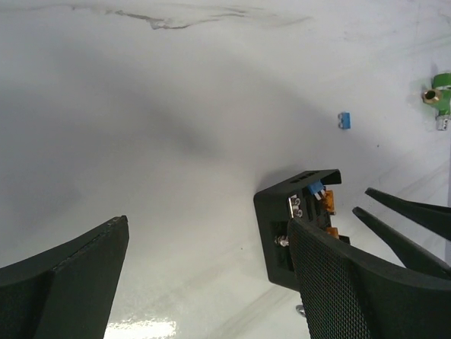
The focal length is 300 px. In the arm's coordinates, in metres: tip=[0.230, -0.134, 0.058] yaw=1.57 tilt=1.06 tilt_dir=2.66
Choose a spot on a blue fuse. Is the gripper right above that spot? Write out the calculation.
Blue fuse: pixel (345, 118)
Where the gripper would land: (146, 212)
Offset right in the image ≈ 0.250 m
Offset up in the image ≈ 0.095 m
Image right, in the arm's axes = (cos(yaw), sin(yaw)) = (cos(1.57), sin(1.57)) = (0.001, 1.000)
Image up, in the arm's axes = (-sin(yaw), cos(yaw)) = (-1.000, 0.001)
Move = offset right * image right + offset up * image up = 0.250 * (0.001, 1.000) + 0.095 * (-1.000, 0.001) = (-0.095, 0.250) m
New position = tip + move = (0.230, -0.134) + (-0.095, 0.250) = (0.135, 0.116) m
Distance to move = sqrt((-0.095)^2 + 0.250^2) = 0.267 m
Lined up (within 0.02 m)? 0.267 >= 0.02, so no
